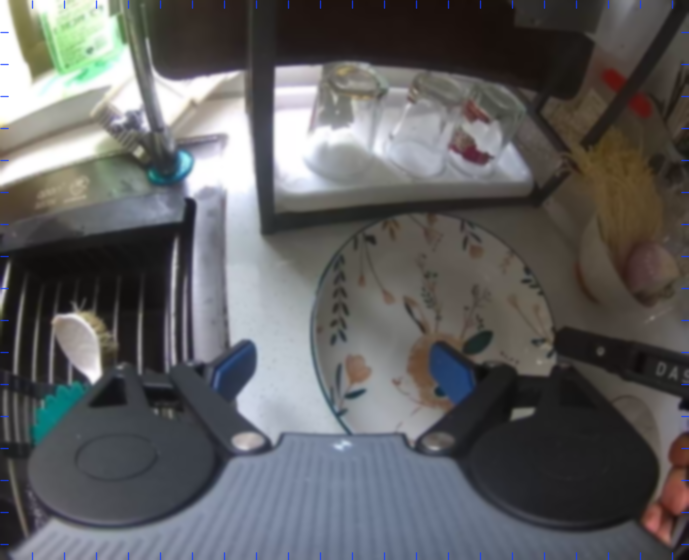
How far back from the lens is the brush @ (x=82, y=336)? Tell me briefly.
Its depth is about 20.6 cm.
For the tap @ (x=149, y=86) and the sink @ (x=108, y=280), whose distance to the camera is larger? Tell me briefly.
The sink.
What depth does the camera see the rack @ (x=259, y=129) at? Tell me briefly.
Around 14.3 cm.
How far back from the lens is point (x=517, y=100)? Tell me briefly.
Its depth is about 24.1 cm.
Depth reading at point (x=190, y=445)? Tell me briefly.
Maybe 5.4 cm.
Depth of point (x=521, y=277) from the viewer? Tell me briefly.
Its depth is about 22.6 cm.
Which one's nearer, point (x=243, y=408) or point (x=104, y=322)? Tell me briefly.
The nearer one is point (x=243, y=408).
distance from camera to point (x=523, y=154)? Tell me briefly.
Somewhere near 30.5 cm.
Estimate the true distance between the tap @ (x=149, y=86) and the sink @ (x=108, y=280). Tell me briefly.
19.5 cm
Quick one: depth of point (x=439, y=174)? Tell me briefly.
Looks like 27.3 cm.
